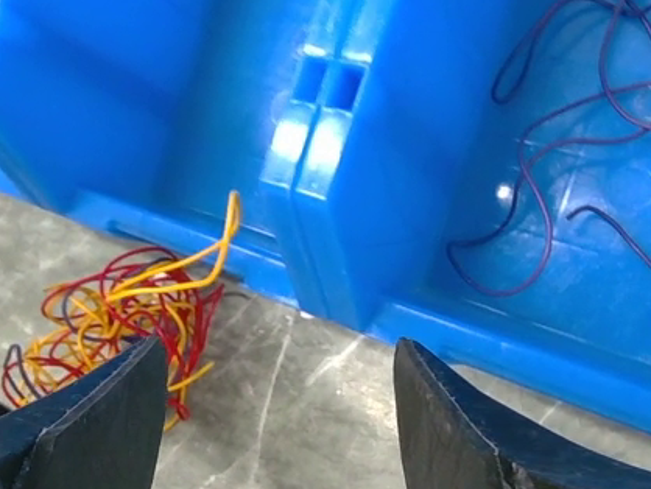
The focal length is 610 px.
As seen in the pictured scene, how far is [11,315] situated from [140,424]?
0.931 ft

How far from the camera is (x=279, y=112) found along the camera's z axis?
29.8cm

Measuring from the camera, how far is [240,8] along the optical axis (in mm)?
315

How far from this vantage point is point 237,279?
9.37 inches

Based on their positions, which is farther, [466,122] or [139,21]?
[139,21]

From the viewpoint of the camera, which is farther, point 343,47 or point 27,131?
point 27,131

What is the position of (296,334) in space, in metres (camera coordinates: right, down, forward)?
(-0.013, 0.042, 0.282)

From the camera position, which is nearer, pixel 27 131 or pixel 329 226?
pixel 329 226

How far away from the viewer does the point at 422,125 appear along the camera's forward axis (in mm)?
200

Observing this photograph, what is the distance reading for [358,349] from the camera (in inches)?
10.61

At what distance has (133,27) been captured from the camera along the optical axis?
28.0cm

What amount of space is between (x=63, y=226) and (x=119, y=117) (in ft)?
0.320

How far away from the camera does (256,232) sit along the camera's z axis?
28.2 centimetres

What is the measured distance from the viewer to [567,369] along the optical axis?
0.185 m

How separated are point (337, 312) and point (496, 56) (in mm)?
123

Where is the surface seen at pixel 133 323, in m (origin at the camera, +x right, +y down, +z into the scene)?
(-0.088, 0.036, 0.277)

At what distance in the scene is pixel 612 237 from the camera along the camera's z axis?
232mm

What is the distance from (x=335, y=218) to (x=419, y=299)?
0.217 feet

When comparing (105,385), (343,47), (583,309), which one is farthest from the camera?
(583,309)

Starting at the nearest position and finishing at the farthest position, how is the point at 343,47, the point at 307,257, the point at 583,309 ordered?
the point at 343,47 < the point at 307,257 < the point at 583,309

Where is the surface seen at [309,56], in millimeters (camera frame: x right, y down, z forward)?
(-5, -51, 168)

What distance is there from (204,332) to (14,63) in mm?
142

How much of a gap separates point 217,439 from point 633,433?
181 millimetres
